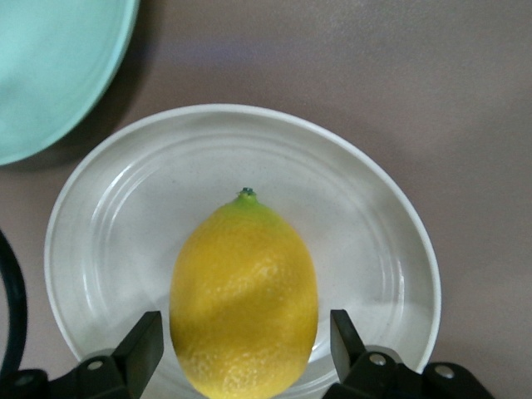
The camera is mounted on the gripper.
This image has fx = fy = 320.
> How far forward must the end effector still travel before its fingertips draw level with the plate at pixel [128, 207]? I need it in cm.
That'd be 2 cm.
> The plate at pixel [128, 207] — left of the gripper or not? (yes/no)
Yes
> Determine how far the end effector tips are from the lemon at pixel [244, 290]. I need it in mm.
About 40 mm straight-line.
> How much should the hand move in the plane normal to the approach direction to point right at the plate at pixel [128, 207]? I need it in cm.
Move the gripper 7 cm left and 5 cm up.
